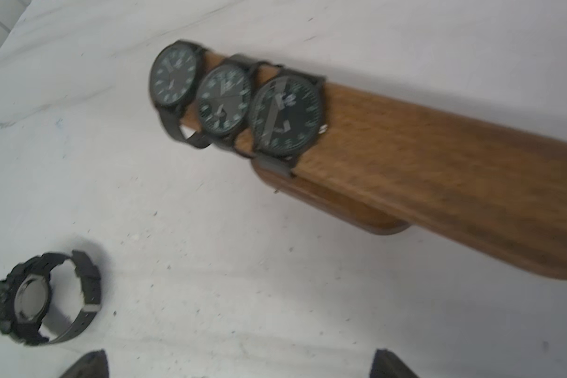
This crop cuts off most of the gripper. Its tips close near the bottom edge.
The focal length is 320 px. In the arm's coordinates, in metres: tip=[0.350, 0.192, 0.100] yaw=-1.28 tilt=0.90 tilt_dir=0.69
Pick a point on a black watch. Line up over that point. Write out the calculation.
Black watch: at (286, 117)
Spot straight below the gripper: (309, 345)
Error right in the picture: about 0.012 m (as if seen from straight overhead; perspective puts the point's pixel left of the landing spot)
Error up in the picture: about 0.091 m
Picture right, in the arm's axes = (cos(yaw), sin(yaw)) = (cos(-1.28), sin(-1.28)) = (0.287, -0.958)
Picture up, in the arm's axes = (-sin(yaw), cos(yaw)) = (0.958, 0.287)
Move = error right * picture right + error up * picture up = 0.012 * (0.287, -0.958) + 0.091 * (0.958, 0.287) = (0.091, 0.015) m
Goal = tip + move = (0.350, 0.192) + (0.091, 0.015) = (0.441, 0.207) m
Length of the move = sqrt(0.091^2 + 0.015^2) = 0.092 m
Lined up before moving (within 0.02 m)? 0.092 >= 0.02, so no
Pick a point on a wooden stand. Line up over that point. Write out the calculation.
Wooden stand: at (533, 199)
Spot straight below the gripper: (309, 345)
Error right in the picture: about 0.090 m
Error up in the picture: about 0.048 m
Picture right, in the arm's axes = (cos(yaw), sin(yaw)) = (cos(-1.28), sin(-1.28)) = (0.287, -0.958)
Picture up, in the arm's axes = (-sin(yaw), cos(yaw)) = (0.958, 0.287)
Move = error right * picture right + error up * picture up = 0.090 * (0.287, -0.958) + 0.048 * (0.958, 0.287) = (0.072, -0.072) m
Goal = tip + move = (0.350, 0.192) + (0.072, -0.072) = (0.422, 0.120) m
Length of the move = sqrt(0.072^2 + (-0.072)^2) = 0.102 m
Lined up before moving (within 0.02 m)? 0.102 >= 0.02, so no
